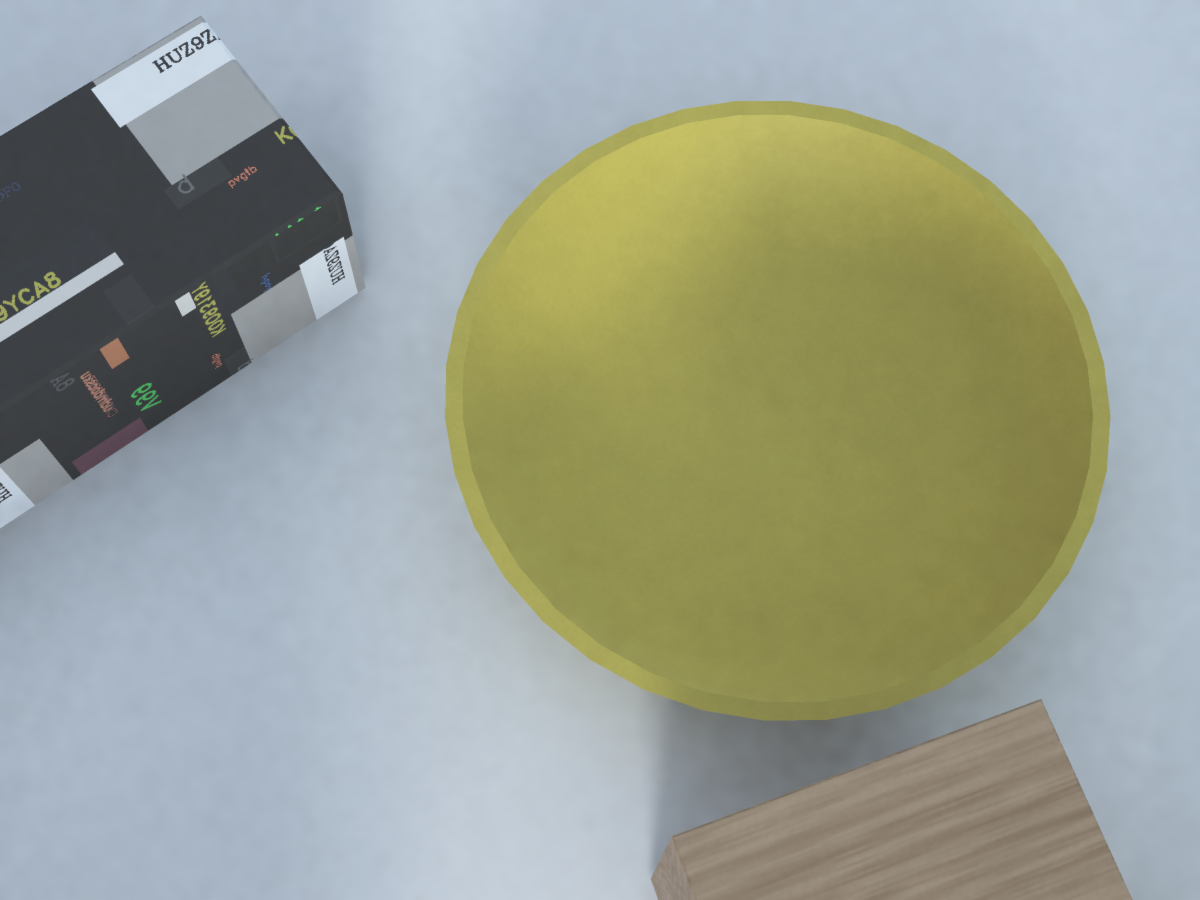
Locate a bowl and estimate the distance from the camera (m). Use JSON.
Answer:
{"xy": [777, 410], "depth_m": 0.318}

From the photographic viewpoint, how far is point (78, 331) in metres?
0.282

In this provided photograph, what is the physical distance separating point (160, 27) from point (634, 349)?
11.8cm

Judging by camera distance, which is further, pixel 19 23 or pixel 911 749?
pixel 19 23

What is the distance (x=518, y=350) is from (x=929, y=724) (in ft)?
0.322

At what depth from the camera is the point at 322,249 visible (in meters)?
0.304

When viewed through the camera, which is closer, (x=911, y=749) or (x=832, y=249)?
(x=911, y=749)

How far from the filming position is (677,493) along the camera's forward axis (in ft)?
1.024

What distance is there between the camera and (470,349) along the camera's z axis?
0.981 ft

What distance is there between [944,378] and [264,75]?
0.480ft

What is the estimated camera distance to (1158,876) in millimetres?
295

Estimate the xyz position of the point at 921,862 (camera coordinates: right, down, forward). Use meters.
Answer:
(0.044, 0.057, 0.239)

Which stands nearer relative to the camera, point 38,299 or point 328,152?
point 38,299

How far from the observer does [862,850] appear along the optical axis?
0.785 feet

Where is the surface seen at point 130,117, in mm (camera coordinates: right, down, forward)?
(-80, -57, 296)

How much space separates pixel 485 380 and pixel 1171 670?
132 mm

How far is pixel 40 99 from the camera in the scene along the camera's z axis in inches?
13.42

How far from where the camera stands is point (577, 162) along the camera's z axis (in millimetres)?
311
